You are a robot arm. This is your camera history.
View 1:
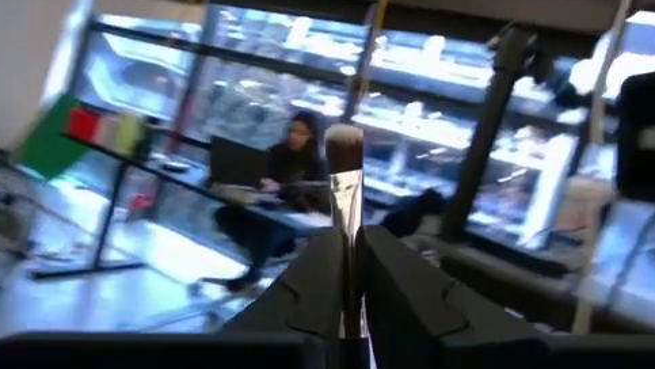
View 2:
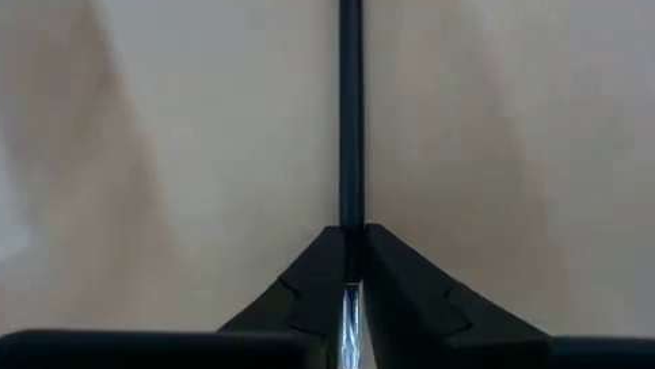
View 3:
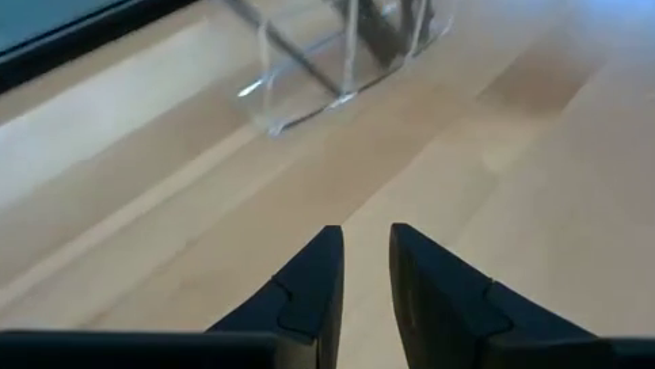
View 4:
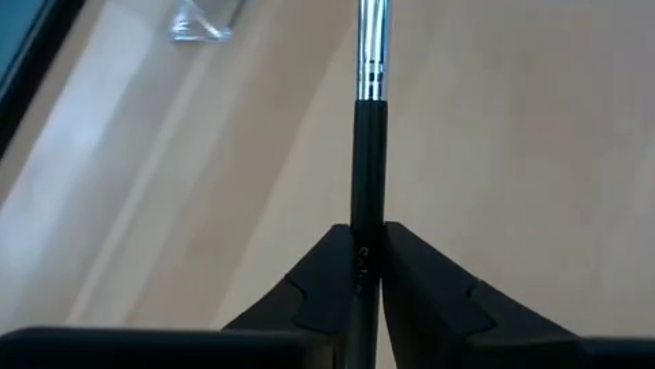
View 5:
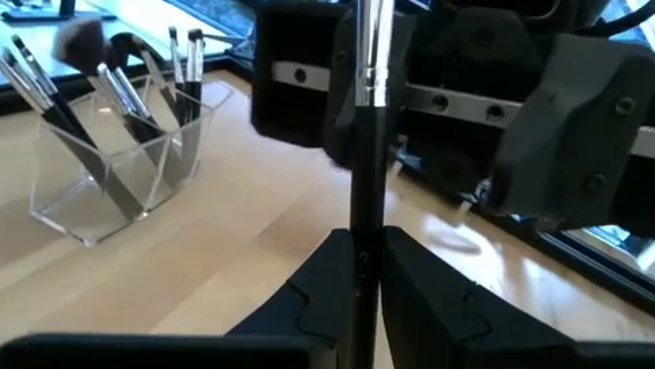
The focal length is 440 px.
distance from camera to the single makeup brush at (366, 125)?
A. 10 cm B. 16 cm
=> A. 10 cm
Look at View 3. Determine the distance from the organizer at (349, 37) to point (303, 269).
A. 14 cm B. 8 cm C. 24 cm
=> C. 24 cm
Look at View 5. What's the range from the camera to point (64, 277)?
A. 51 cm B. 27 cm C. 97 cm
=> B. 27 cm
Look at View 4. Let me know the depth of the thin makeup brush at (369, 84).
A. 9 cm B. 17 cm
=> A. 9 cm
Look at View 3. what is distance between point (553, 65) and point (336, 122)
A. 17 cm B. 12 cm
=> A. 17 cm
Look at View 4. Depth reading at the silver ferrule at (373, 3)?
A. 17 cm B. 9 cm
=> B. 9 cm
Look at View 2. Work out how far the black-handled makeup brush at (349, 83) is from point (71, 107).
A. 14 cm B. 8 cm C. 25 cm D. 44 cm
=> B. 8 cm
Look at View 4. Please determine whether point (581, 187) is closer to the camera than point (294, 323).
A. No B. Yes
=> A. No
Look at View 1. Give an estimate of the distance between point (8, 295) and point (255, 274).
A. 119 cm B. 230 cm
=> A. 119 cm
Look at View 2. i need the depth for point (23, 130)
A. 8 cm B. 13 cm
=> B. 13 cm
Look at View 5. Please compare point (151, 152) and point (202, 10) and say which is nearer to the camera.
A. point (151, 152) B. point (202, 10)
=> A. point (151, 152)
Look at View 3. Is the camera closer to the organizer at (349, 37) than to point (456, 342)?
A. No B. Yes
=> A. No
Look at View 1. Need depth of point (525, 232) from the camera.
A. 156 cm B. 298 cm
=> B. 298 cm
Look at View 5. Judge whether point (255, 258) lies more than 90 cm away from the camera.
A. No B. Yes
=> A. No
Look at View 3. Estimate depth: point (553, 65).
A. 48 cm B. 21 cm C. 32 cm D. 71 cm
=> C. 32 cm
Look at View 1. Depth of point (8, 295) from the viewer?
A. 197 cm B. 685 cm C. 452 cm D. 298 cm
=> A. 197 cm
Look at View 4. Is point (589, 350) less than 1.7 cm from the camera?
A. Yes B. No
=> B. No
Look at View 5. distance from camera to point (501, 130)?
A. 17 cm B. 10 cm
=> A. 17 cm
